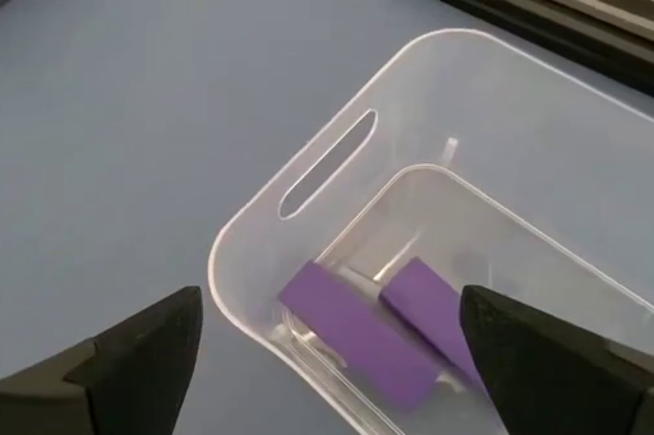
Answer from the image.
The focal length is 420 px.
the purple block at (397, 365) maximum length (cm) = 7.4
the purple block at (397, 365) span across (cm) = 2.3
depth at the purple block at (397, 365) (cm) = 17.3
